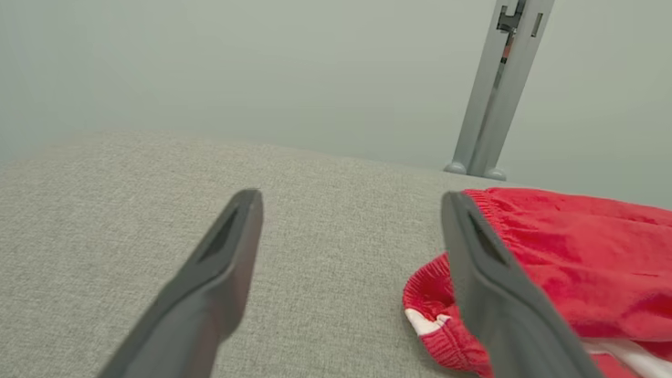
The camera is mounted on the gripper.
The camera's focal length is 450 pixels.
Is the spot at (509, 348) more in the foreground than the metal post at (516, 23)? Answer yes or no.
yes
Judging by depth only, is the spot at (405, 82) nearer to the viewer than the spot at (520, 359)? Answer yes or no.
no
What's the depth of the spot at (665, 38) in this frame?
approx. 25.3 in
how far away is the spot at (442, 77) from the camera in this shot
approx. 27.5 in
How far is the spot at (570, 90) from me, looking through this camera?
approx. 27.2 in
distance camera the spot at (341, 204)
approx. 14.2 in
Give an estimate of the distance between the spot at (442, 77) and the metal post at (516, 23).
approx. 5.1 in
